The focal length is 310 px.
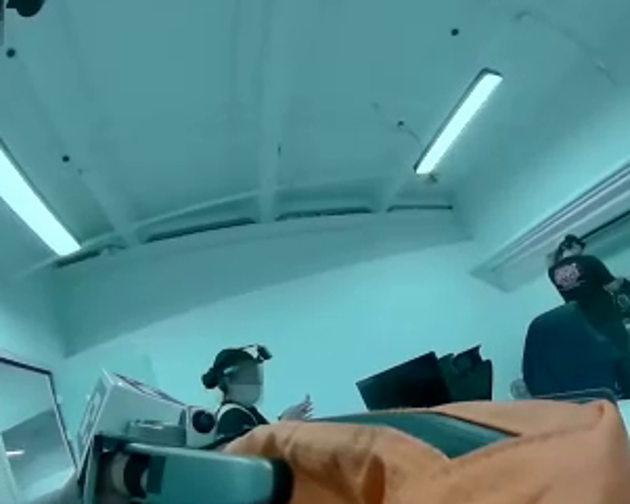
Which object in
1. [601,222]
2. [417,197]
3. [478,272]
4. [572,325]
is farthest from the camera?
[417,197]

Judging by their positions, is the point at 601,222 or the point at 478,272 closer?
the point at 601,222

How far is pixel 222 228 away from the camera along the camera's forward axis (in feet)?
11.753

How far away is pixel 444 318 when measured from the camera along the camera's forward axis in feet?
10.649

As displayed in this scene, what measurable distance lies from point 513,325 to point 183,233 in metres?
3.960

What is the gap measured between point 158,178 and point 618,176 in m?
4.009

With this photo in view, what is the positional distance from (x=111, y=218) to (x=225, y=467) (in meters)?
3.344

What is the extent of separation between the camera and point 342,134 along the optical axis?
310.7 cm

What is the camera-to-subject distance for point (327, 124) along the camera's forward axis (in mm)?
2971

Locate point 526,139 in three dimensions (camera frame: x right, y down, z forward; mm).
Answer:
(2236, -1430, 3179)

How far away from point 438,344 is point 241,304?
2.054m

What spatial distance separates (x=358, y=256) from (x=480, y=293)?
1559mm

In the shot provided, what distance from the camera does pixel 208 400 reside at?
253.4 cm

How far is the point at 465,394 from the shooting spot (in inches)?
72.06

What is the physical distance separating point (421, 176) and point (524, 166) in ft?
3.913

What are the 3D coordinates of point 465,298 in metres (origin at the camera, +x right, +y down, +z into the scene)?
(1.756, 0.469, 3.442)

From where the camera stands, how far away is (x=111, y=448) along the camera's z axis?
0.516 feet

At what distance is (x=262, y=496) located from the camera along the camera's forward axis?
0.346ft

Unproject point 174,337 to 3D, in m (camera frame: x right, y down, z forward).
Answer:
(-1.314, 0.714, 2.841)

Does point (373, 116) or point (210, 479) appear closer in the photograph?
point (210, 479)

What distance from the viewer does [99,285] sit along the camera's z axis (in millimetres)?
3068

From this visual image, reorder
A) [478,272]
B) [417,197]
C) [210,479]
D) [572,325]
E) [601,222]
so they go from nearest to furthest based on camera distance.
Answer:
[210,479], [572,325], [601,222], [478,272], [417,197]
